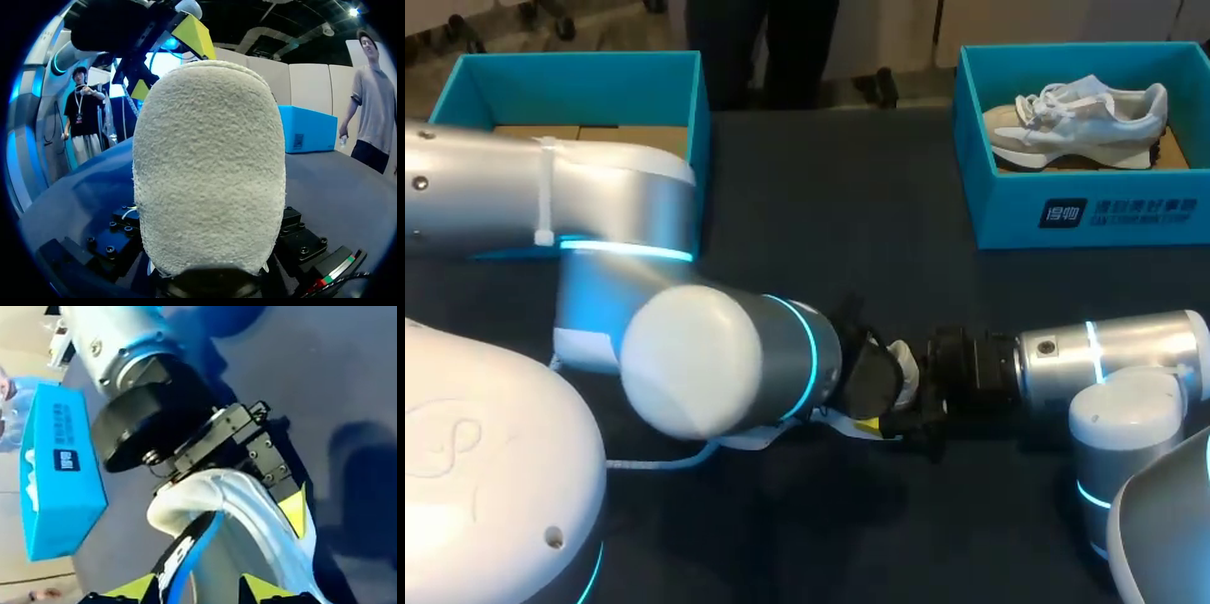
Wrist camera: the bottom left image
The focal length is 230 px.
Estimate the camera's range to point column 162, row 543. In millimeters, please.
303 mm.
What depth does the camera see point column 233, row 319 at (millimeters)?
267 mm.
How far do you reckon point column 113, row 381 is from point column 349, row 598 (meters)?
0.289 m.
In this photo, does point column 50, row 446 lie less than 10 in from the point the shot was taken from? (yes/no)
No.
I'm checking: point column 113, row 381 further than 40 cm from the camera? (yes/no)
No.
